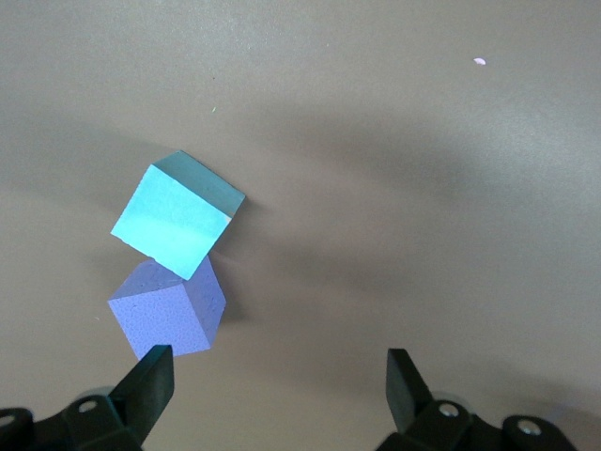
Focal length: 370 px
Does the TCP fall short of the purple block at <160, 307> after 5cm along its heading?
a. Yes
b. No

a.

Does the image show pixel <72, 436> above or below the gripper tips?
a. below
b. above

a.

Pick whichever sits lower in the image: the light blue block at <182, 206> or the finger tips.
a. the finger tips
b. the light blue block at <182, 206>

a.

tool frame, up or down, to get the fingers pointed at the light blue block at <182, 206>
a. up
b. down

a.

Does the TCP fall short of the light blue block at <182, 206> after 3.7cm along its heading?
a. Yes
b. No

a.

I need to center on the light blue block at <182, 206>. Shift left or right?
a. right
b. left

b.

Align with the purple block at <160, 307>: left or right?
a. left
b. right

a.

